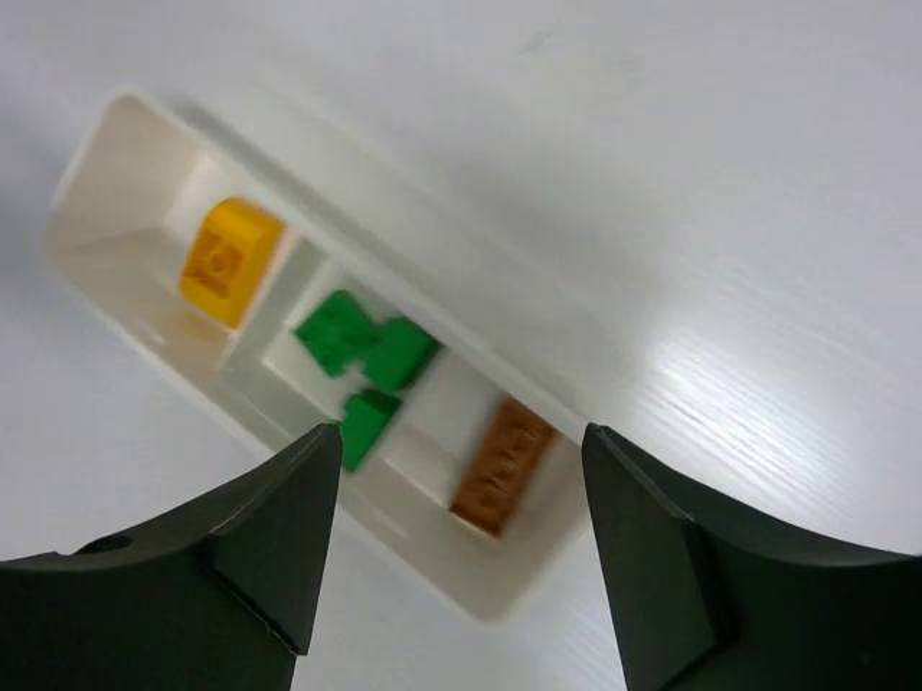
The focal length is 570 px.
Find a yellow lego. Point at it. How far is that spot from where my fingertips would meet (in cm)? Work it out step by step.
Where the fingertips would meet: pixel (460, 435), depth ≈ 14.9 cm
Yellow lego: pixel (228, 258), depth ≈ 28.4 cm
Forward = object depth - fingertip depth = 28.4 - 14.9 = 13.5 cm
Right of the fingertips ≈ -11.9 cm
Down from the fingertips ≈ -6.9 cm
Distance = √(forward² + right² + down²) = √(13.5² + (-11.9)² + (-6.9)²) = 19.3 cm
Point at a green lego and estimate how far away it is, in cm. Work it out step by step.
Location: (337, 331)
Opposite edges: (312, 356), (363, 308)
Size in the image = √((363 - 312)² + (356 - 308)²) = 70 px
True size ≈ 3.4 cm
Distance from the camera = focal length · true size / size in the image = 570 · 3.4 / 70 = 27.7 cm
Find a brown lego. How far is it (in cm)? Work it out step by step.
Location: (516, 439)
Opposite edges: (476, 453), (530, 482)
Size in the image = √((530 - 476)² + (482 - 453)²) = 61 px
True size ≈ 2.9 cm
Distance from the camera = focal length · true size / size in the image = 570 · 2.9 / 61 = 27.1 cm
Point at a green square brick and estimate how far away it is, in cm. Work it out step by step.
Location: (369, 409)
Opposite edges: (344, 416), (376, 437)
Size in the image = √((376 - 344)² + (437 - 416)²) = 38 px
True size ≈ 1.8 cm
Distance from the camera = focal length · true size / size in the image = 570 · 1.8 / 38 = 27.0 cm
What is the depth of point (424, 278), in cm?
28.7
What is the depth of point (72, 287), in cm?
26.2
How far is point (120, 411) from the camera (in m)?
0.333
